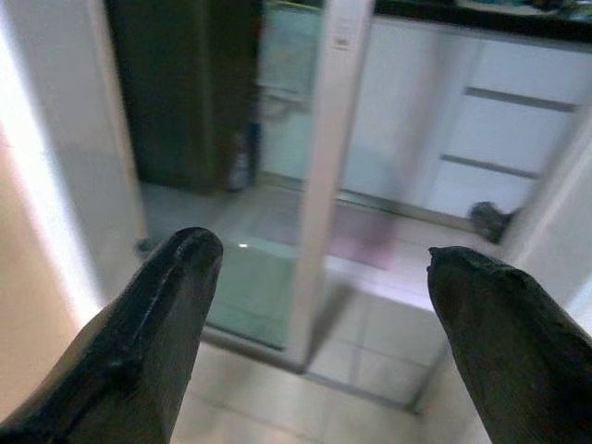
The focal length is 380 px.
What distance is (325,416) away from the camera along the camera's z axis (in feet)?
2.719

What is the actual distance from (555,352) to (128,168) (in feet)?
2.399

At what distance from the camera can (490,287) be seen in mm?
76

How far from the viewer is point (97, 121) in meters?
0.601

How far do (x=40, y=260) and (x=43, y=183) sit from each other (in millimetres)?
166

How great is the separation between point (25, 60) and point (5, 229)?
10.63 inches

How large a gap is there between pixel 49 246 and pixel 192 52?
22.13 inches

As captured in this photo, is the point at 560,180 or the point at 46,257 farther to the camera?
the point at 46,257

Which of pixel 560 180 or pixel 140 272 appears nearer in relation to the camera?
pixel 140 272

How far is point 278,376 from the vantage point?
0.877 meters

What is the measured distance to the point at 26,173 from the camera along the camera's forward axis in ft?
1.892

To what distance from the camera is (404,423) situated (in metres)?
0.834

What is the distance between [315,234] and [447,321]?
0.577 metres

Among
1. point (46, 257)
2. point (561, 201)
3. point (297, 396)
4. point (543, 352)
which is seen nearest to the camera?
point (543, 352)

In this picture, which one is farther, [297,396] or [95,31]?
[297,396]

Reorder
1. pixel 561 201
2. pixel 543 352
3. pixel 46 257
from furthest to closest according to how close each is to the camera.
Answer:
pixel 46 257
pixel 561 201
pixel 543 352

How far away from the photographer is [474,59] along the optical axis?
3.456 ft

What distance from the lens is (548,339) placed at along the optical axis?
0.208ft

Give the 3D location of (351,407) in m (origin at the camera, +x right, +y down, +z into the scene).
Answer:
(0.121, 0.430, 0.843)

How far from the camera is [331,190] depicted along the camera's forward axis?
0.608m

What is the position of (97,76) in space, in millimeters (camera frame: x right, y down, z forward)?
(-309, -217, 580)

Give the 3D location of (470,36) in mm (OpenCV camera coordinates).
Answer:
(474, -493, 1026)

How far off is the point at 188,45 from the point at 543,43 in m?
0.911
